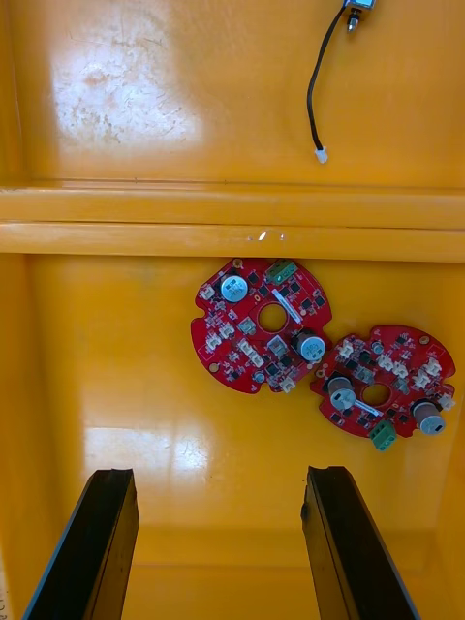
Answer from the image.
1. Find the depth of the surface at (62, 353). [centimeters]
approximately 26.5 centimeters
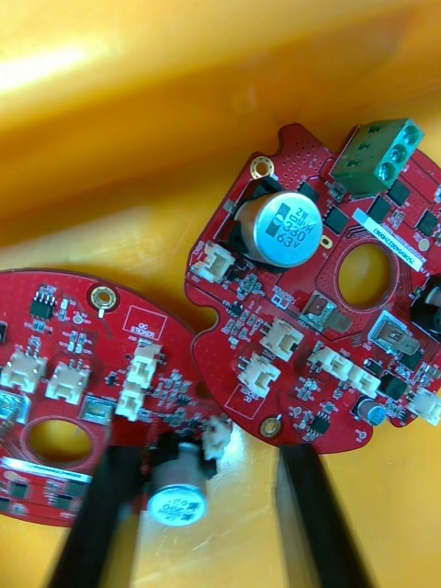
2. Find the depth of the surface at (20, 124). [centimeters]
approximately 8.6 centimeters
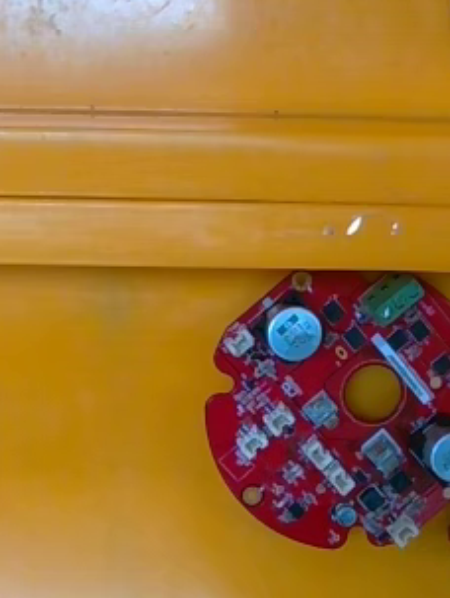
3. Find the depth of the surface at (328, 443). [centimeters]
approximately 24.4 centimeters
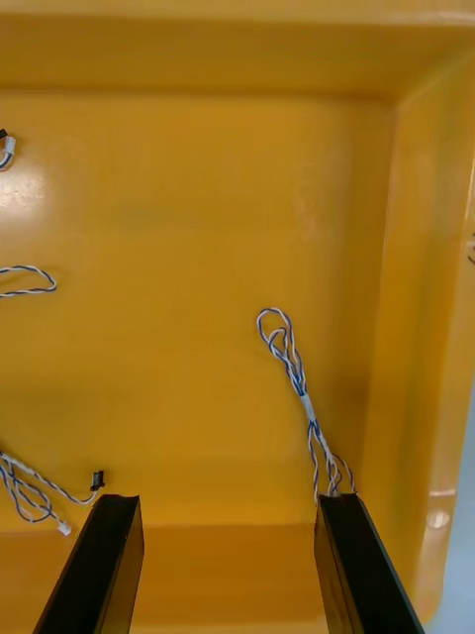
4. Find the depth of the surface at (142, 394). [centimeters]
approximately 23.8 centimeters
